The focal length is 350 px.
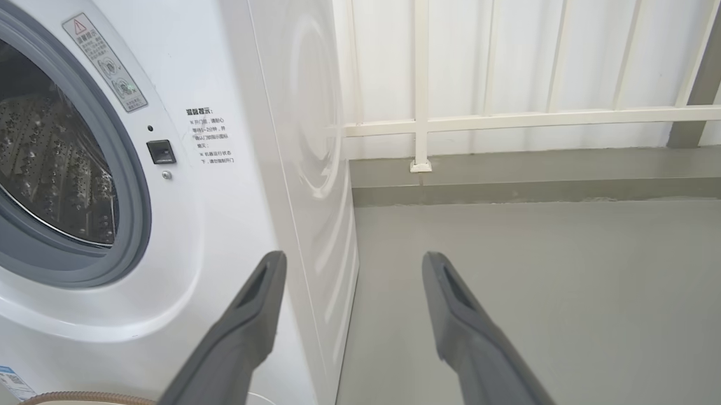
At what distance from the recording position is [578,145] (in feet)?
3.841

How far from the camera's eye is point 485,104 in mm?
1036

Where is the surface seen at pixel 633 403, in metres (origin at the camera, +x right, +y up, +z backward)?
(0.398, -0.293, -0.501)

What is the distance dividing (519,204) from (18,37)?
1.082 metres

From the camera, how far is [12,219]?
418 millimetres

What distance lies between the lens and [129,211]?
330mm

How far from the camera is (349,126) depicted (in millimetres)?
1047

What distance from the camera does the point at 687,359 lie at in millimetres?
552

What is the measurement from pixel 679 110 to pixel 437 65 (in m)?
0.679

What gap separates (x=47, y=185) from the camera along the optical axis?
492mm

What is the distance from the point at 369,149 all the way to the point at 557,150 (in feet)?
2.057

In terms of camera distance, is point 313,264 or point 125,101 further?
point 313,264

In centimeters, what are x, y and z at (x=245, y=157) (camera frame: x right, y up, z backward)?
(-9.1, 3.6, -27.0)

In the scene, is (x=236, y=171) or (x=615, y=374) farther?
(x=615, y=374)

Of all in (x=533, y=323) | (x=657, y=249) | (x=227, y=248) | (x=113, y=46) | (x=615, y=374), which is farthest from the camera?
(x=657, y=249)

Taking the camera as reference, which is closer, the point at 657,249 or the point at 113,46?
the point at 113,46

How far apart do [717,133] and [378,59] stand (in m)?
1.089

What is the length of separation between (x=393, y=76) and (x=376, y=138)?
21.4cm

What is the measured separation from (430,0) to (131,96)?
35.05 inches

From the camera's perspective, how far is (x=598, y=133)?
114.7cm

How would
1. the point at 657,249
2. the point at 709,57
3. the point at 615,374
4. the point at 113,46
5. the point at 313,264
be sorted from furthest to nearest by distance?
1. the point at 709,57
2. the point at 657,249
3. the point at 615,374
4. the point at 313,264
5. the point at 113,46

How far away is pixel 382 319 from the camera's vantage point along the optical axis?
0.686 m

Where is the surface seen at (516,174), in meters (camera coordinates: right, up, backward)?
(0.468, 0.083, -1.063)
